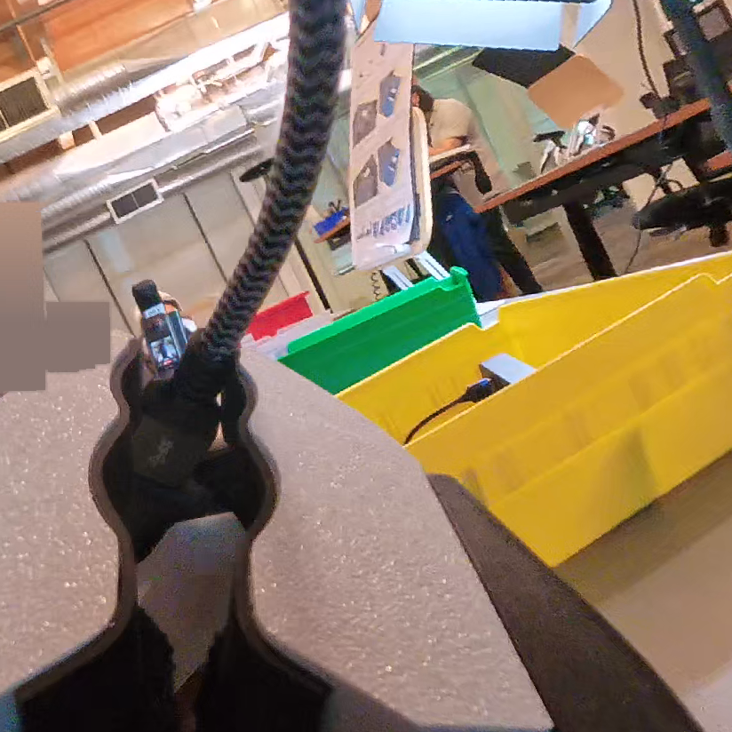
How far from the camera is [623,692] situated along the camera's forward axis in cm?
7.4

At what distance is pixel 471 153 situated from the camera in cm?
440.6

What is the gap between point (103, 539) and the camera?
0.077 metres

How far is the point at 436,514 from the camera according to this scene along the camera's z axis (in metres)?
0.091

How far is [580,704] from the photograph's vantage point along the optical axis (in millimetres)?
72
